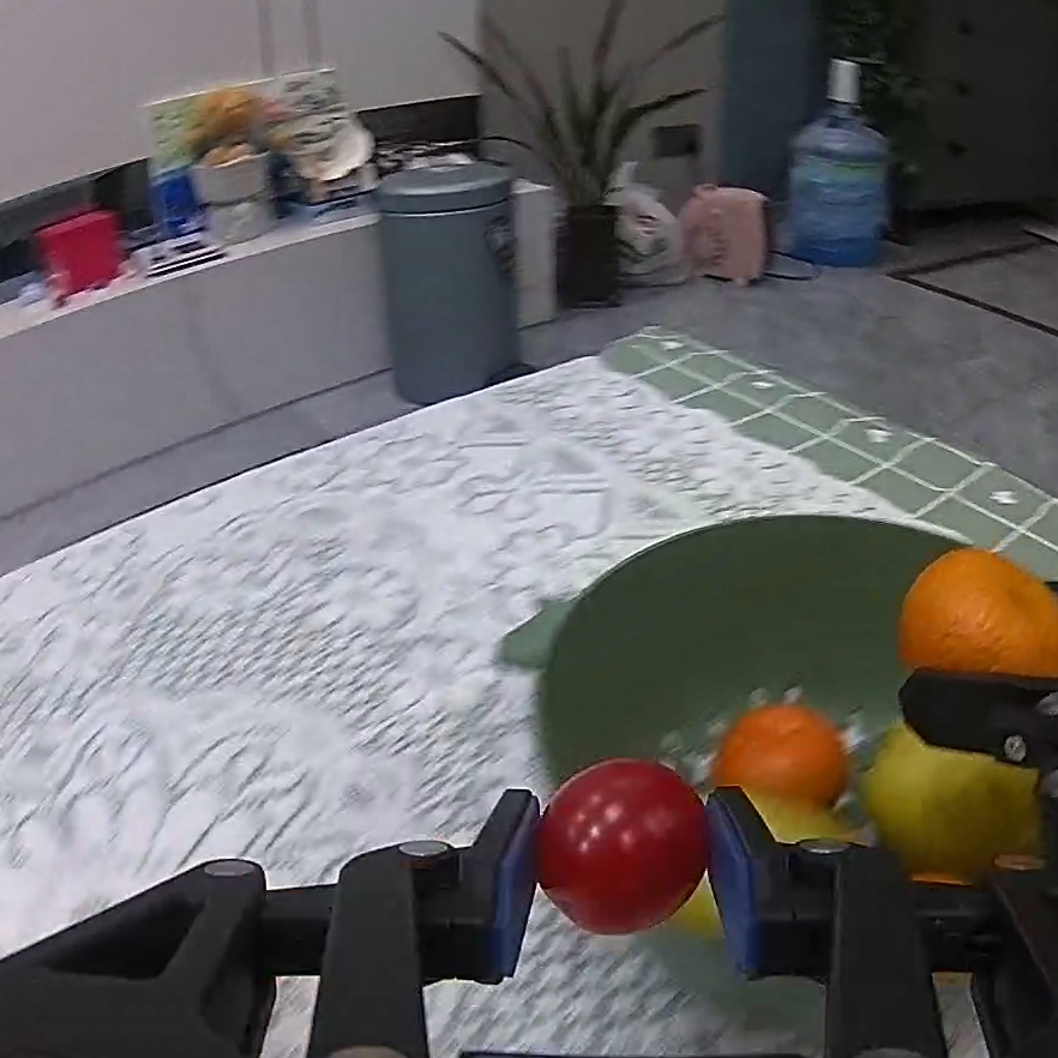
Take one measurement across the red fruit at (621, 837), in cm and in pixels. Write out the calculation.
True size ≈ 2.9 cm
Opposite edges: (621, 761), (621, 932)
Apparent size = 932 - 761 = 171 px
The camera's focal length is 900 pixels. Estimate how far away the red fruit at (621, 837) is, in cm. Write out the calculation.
Distance from the camera = focal length · true size / apparent size = 900 · 2.9 / 171 = 15.3 cm
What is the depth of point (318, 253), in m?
1.47
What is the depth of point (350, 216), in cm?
153.0
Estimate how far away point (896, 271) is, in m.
2.32
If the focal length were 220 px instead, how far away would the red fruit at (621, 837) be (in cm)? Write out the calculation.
Distance from the camera = focal length · true size / apparent size = 220 · 2.9 / 171 = 3.7 cm
